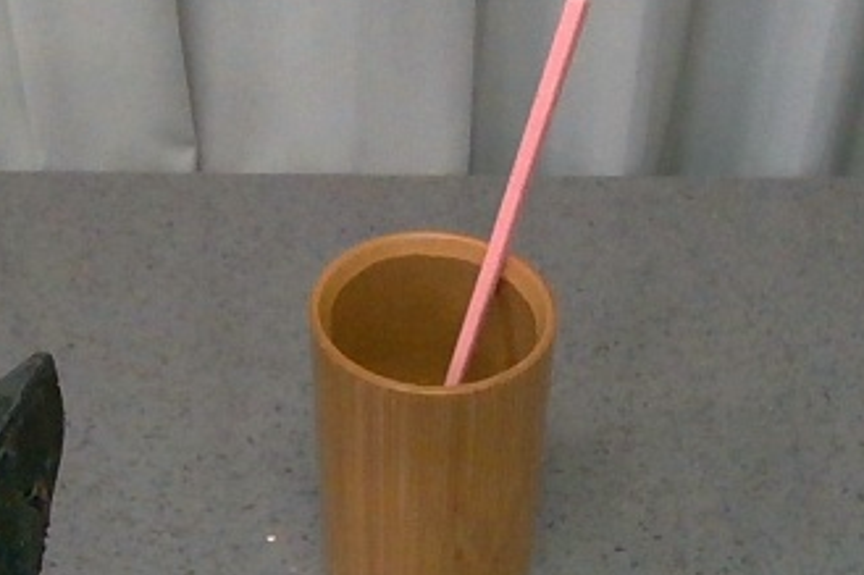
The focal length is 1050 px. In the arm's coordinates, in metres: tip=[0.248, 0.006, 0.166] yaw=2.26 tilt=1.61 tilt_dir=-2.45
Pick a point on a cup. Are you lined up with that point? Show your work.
Cup: pixel (426, 463)
Going straight down, the gripper lands: below the picture
Gap right in the picture: about 0.000 m
Gap up in the picture: about 0.167 m
Picture right, in the arm's axes = (cos(yaw), sin(yaw)) = (cos(2.26), sin(2.26)) = (-0.636, 0.772)
Picture up, in the arm's axes = (-sin(yaw), cos(yaw)) = (-0.772, -0.636)
Move = gap right * picture right + gap up * picture up = 0.000 * (-0.636, 0.772) + 0.167 * (-0.772, -0.636) = (-0.129, -0.106) m
Goal = tip + move = (0.248, 0.006) + (-0.129, -0.106) = (0.119, -0.100) m
Distance to move = sqrt((-0.129)^2 + (-0.106)^2) = 0.167 m
Lined up (within 0.02 m)? 0.167 >= 0.02, so no
